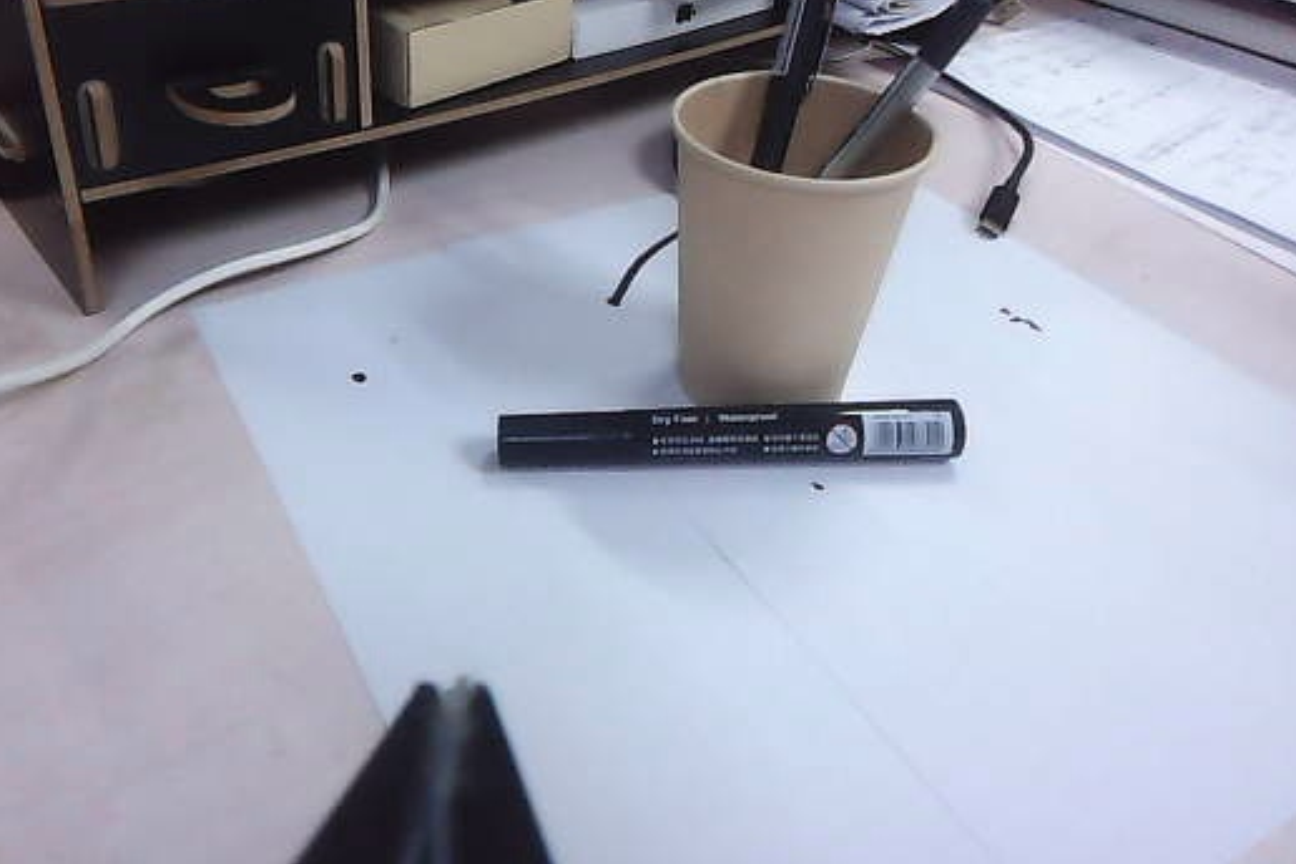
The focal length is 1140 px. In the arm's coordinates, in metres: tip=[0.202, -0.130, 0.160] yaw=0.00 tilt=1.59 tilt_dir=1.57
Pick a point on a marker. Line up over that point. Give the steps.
Marker: at (784, 433)
Where the gripper would land: below the picture
Offset right in the picture ≈ 0.075 m
Offset up in the picture ≈ 0.204 m
Picture right, in the arm's axes = (cos(yaw), sin(yaw)) = (cos(0.00), sin(0.00)) = (1.000, 0.000)
Picture up, in the arm's axes = (-sin(yaw), cos(yaw)) = (0.000, 1.000)
Move = offset right × picture right + offset up × picture up = 0.075 × (1.000, 0.000) + 0.204 × (0.000, 1.000) = (0.075, 0.204) m
Target = tip + move = (0.202, -0.130) + (0.075, 0.204) = (0.277, 0.074) m
Distance to move = √(0.075² + 0.204²) = 0.217 m
Lined up to begin with (within 0.02 m)? 0.217 ≥ 0.02, so no
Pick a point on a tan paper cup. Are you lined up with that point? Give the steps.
Tan paper cup: at (784, 252)
Where the gripper would land: below the picture
Offset right in the picture ≈ 0.069 m
Offset up in the picture ≈ 0.210 m
Picture right, in the arm's axes = (cos(yaw), sin(yaw)) = (cos(0.00), sin(0.00)) = (1.000, 0.000)
Picture up, in the arm's axes = (-sin(yaw), cos(yaw)) = (0.000, 1.000)
Move = offset right × picture right + offset up × picture up = 0.069 × (1.000, 0.000) + 0.210 × (0.000, 1.000) = (0.069, 0.210) m
Target = tip + move = (0.202, -0.130) + (0.069, 0.210) = (0.271, 0.080) m
Distance to move = √(0.069² + 0.210²) = 0.221 m
Lined up (within 0.02 m)? 0.221 ≥ 0.02, so no
